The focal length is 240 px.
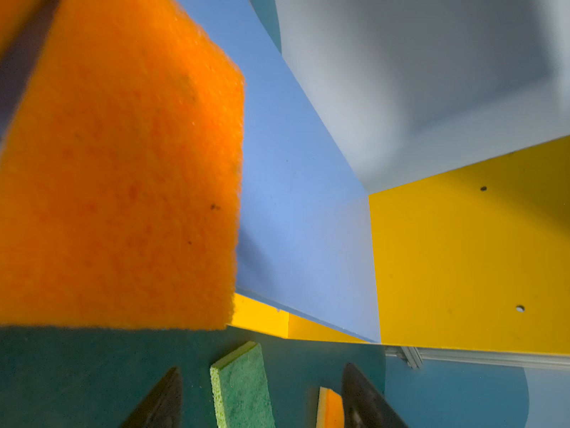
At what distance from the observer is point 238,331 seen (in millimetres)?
290

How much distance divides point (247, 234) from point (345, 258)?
0.146 metres

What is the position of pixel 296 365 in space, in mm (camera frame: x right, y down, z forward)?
(17, 230, 373)

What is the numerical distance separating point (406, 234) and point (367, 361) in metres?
0.463

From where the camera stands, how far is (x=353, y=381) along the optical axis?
0.080 m

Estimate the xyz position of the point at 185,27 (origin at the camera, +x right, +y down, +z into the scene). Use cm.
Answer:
(-4.1, -6.9, 10.0)

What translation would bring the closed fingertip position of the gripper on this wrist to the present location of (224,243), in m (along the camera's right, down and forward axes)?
(-0.014, -0.049, 0.001)

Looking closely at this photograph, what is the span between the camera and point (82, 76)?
62 millimetres

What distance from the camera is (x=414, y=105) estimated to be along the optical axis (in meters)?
0.376

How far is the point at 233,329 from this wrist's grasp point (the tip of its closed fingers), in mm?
216

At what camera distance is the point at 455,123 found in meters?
0.379

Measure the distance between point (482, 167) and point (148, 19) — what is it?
0.364m

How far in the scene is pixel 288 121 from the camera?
21.3 centimetres

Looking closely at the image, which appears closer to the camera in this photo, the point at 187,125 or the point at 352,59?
the point at 187,125

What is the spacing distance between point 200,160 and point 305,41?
0.336 metres

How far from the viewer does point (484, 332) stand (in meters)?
0.247

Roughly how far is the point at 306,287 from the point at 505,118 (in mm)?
373

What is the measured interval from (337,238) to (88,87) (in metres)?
0.216

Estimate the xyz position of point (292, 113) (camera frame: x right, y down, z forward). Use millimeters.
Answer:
(5, -82, 225)

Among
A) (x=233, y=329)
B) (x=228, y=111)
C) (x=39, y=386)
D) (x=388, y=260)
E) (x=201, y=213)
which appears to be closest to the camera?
(x=201, y=213)

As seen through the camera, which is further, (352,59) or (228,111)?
(352,59)

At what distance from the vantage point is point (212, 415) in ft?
0.762

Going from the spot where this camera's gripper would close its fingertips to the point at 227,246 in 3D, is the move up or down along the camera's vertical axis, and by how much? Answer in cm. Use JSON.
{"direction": "up", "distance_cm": 4.8}

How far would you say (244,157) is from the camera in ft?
0.494

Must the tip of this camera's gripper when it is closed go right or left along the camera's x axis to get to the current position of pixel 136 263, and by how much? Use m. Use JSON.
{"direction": "left", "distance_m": 0.031}

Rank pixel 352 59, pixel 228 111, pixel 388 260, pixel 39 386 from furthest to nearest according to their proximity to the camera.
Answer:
pixel 352 59 → pixel 388 260 → pixel 39 386 → pixel 228 111

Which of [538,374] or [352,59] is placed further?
[538,374]
